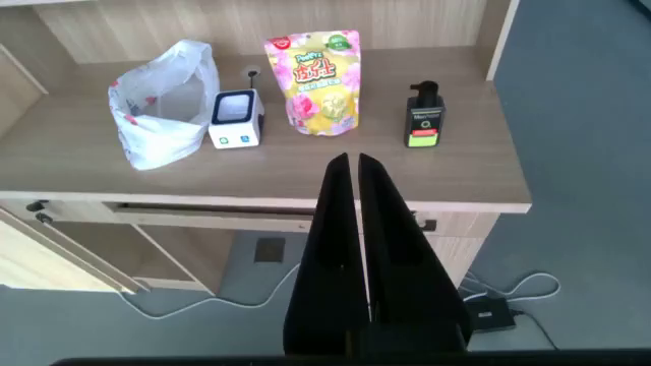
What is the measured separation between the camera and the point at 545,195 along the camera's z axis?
144.1 centimetres

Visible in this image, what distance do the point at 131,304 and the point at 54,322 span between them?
278 mm

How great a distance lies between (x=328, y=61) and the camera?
57.5 centimetres

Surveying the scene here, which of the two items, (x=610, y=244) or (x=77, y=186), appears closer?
(x=77, y=186)

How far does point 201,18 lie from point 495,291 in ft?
4.320

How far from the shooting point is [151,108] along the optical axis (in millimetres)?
796

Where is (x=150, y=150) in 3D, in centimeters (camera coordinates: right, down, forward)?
(-33.9, -6.2, 64.5)

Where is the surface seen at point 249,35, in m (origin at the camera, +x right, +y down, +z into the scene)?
(-0.182, -0.365, 0.816)

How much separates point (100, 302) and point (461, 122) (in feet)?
4.391

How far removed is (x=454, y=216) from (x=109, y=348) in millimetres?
1194

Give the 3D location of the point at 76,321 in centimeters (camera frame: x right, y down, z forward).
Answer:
(-87.5, 49.6, 116.5)

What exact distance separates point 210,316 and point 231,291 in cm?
10.6

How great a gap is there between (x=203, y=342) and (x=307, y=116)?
87.2 centimetres

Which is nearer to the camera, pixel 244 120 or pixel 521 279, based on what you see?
pixel 244 120

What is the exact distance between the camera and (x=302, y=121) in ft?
2.158

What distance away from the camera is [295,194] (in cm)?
61.4

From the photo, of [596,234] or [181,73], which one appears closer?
[181,73]

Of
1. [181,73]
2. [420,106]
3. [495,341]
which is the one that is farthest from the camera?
[495,341]

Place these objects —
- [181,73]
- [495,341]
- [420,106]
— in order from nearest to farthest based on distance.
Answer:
1. [420,106]
2. [181,73]
3. [495,341]

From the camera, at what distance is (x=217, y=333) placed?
1.099 m

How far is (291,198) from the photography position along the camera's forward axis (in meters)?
0.610

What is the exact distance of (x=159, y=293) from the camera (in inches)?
47.06

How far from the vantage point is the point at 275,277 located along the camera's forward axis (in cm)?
118.2
